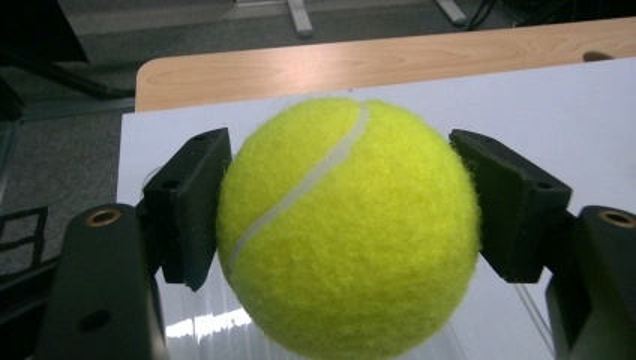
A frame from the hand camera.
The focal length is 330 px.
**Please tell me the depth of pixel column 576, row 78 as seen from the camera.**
The camera is 13.8 inches from pixel column 576, row 78.

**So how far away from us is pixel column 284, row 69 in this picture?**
Somewhere near 13.9 inches.

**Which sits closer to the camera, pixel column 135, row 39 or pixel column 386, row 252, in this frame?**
It looks like pixel column 386, row 252 is nearer.

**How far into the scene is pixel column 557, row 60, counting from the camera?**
Somewhere near 16.1 inches.

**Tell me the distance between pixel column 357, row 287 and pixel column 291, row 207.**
approx 0.9 inches

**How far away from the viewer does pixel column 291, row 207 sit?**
I'd say 2.8 inches.

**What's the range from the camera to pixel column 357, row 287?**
I'd say 2.7 inches.

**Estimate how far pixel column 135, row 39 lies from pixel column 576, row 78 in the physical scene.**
Roughly 60.1 inches.

